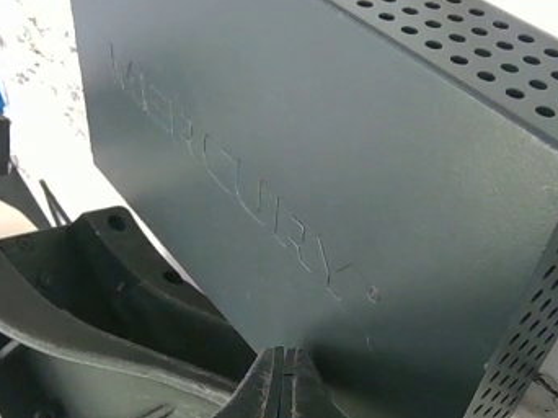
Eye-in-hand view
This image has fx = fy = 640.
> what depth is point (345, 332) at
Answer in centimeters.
12.7 centimeters
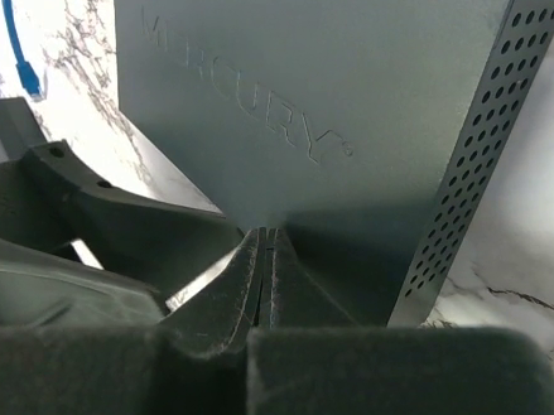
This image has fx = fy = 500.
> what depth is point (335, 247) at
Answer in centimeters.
13.4 centimeters
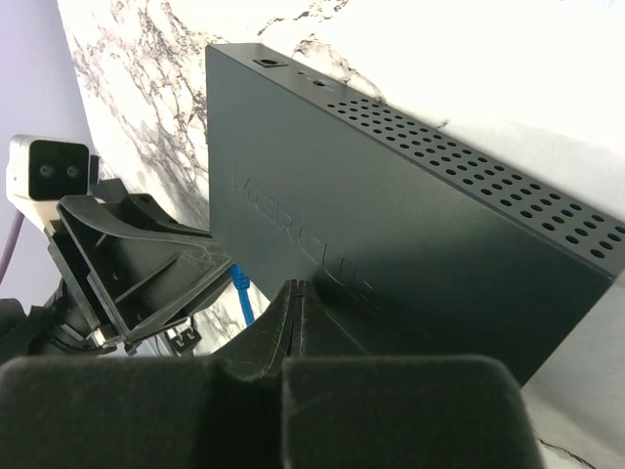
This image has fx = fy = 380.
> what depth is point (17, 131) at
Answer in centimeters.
48.3 centimeters
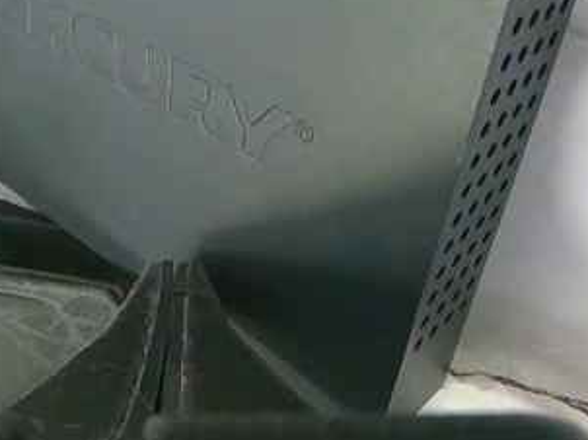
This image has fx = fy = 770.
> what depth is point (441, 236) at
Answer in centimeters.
11.1 centimeters
